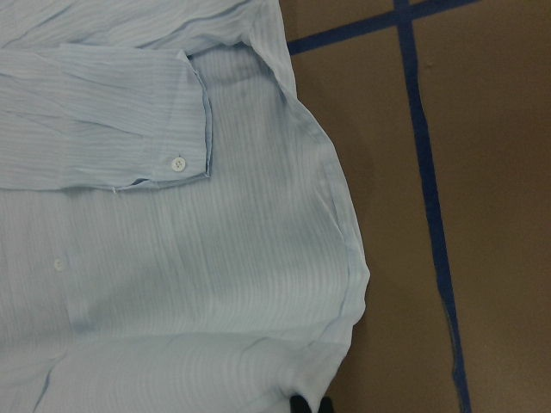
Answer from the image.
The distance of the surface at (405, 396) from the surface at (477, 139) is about 0.19 m.
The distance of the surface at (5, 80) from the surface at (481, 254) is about 0.45 m.
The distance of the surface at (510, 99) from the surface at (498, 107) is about 0.01 m.
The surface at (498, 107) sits 0.26 m from the camera.
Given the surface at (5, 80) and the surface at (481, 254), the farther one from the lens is the surface at (5, 80).
